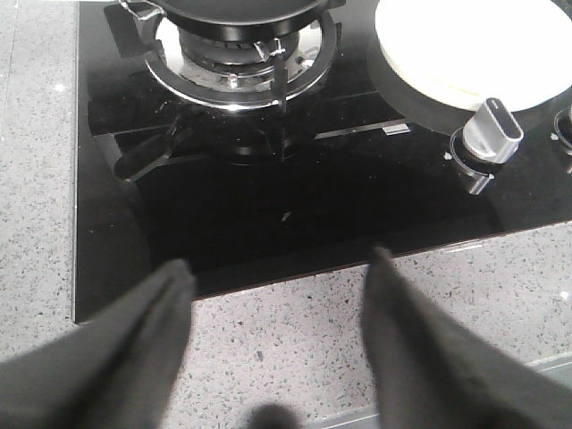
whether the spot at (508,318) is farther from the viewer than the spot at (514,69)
No
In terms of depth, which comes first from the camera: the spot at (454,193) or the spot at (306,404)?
The spot at (306,404)
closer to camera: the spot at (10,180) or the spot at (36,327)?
The spot at (36,327)
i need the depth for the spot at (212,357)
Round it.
About 27 cm
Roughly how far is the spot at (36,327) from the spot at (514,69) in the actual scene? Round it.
About 42 cm
